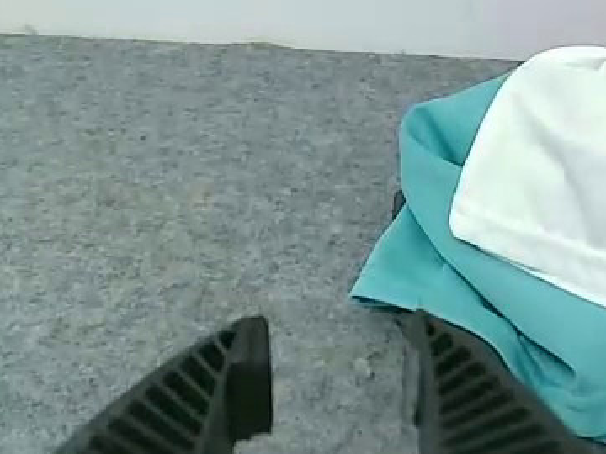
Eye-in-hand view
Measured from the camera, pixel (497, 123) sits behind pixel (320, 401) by 0.06 metres.
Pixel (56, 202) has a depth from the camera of 0.45 metres.
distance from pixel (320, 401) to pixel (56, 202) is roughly 0.21 metres
